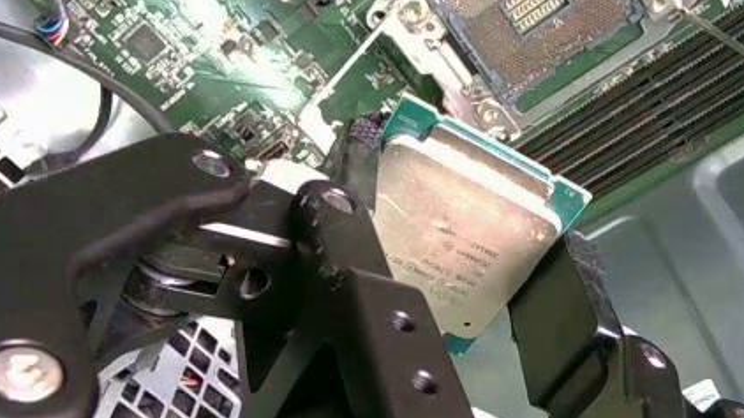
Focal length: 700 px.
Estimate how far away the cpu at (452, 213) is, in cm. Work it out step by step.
Actual size ≈ 4.5 cm
Edges: (377, 149), (528, 277)
Size in pixels = √((528 - 377)² + (277 - 149)²) = 198 px
Distance = focal length · actual size / size in pixels = 700 · 4.5 / 198 = 15.9 cm
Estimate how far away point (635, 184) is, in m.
0.281
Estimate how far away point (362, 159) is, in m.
0.140
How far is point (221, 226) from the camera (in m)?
0.108
